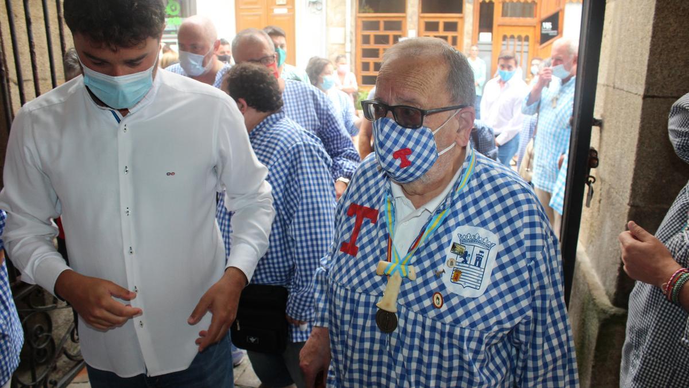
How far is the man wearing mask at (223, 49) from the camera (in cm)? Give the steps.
Endpoints: (224, 38), (224, 63)
Real span: about 32.6 cm
Span in pixels = 63 - 38 = 25 px
Focal length: about 510 px
Distance from the camera = focal length * real span / span in pixels = 510 * 32.6 / 25 = 665.0 cm
